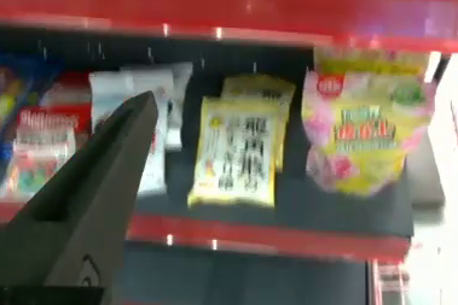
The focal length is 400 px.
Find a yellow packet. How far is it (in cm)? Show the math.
Location: (239, 150)
Edges: (198, 150), (272, 156)
Span in the image = √((272 - 198)² + (156 - 150)²) = 74 px
True span ≈ 12.1 cm
Depth = focal length × true span / span in the image = 400 × 12.1 / 74 = 65.4 cm
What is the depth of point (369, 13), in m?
0.257
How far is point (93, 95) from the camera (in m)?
0.678
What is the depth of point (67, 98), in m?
0.697
